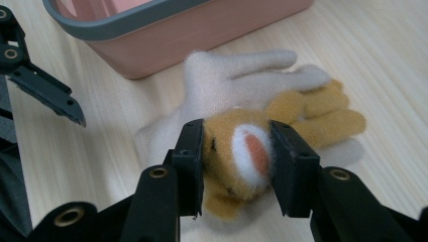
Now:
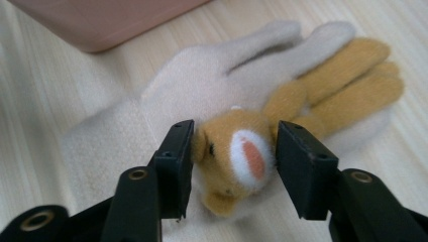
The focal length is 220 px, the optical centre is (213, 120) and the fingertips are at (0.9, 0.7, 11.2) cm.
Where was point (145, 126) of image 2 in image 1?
[169, 138]
